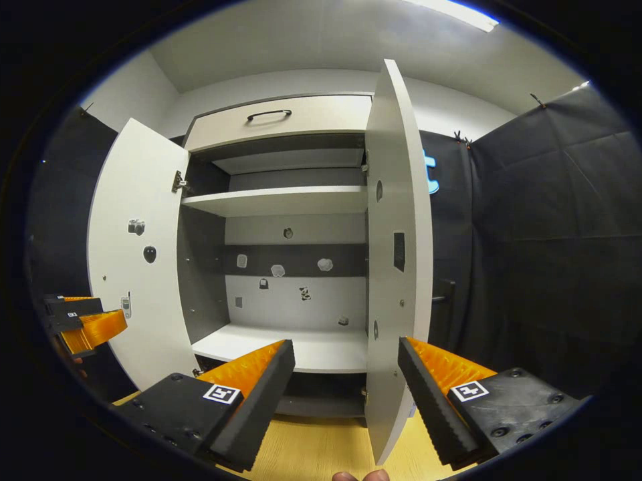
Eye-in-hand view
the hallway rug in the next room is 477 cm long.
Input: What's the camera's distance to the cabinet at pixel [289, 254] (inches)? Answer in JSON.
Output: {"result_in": 28.7}
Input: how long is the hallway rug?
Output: the hallway rug is 477 cm long.
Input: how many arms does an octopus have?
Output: eight arms
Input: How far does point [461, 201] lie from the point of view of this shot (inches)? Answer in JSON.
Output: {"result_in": 36.8}
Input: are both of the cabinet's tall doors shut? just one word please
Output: no
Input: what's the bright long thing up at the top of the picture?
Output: it's a ceiling light that's switched on.
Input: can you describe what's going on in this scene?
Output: a pale cabinet stands with both doors wide open, showing mostly empty shelves with small stickers or patches on the back panel and doors. black fabric hangs on either side, and black and orange gripper fingers with square markers reach in from the bottom. the view is rounded like a fisheye lens.
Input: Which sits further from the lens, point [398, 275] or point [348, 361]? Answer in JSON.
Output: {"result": "point [348, 361]"}
